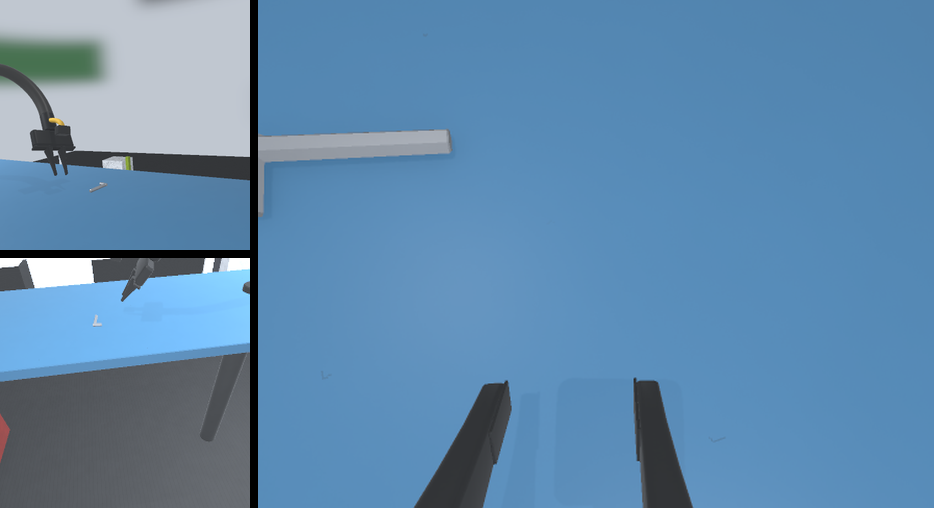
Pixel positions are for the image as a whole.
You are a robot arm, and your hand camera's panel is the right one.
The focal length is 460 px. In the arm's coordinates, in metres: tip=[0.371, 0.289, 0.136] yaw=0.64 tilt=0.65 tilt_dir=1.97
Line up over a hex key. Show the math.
Hex key: pixel (312, 149)
Spot straight below the gripper: (560, 380)
Gap right in the image ≈ -0.075 m
Gap up in the image ≈ 0.070 m
Image right, in the arm's axes = (cos(yaw), sin(yaw)) = (cos(0.64), sin(0.64)) = (0.802, 0.597)
Image up, in the arm's axes = (-sin(yaw), cos(yaw)) = (-0.597, 0.802)
Move = gap right × image right + gap up × image up = -0.075 × (0.802, 0.597) + 0.070 × (-0.597, 0.802) = (-0.102, 0.011) m
New position = tip + move = (0.371, 0.289) + (-0.102, 0.011) = (0.269, 0.300) m
Length of the move = √((-0.102)² + 0.011²) = 0.103 m
Already lined up (within 0.02 m)? 0.103 ≥ 0.02, so no
